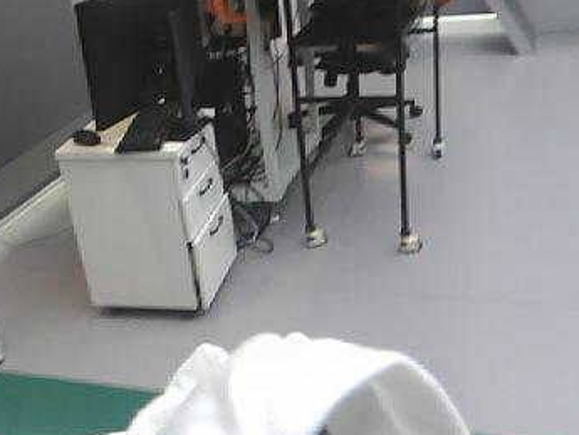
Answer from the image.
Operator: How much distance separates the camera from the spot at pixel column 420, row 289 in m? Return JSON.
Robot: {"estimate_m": 2.71}
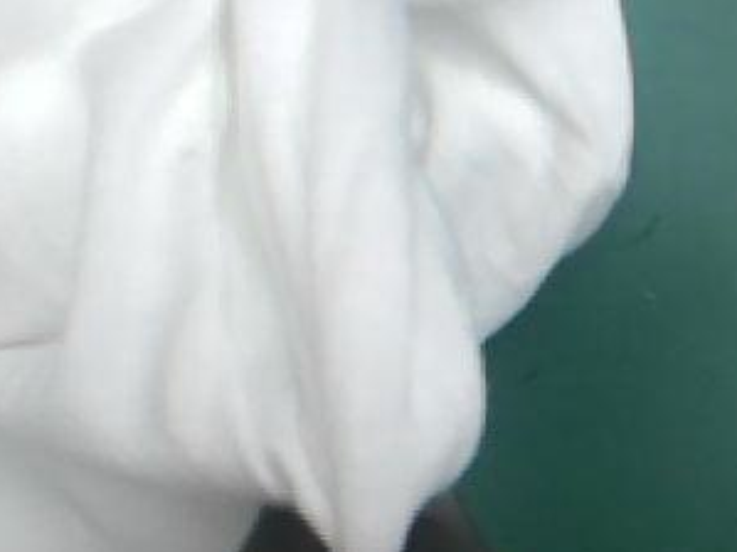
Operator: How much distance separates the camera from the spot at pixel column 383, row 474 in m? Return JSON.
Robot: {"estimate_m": 0.11}
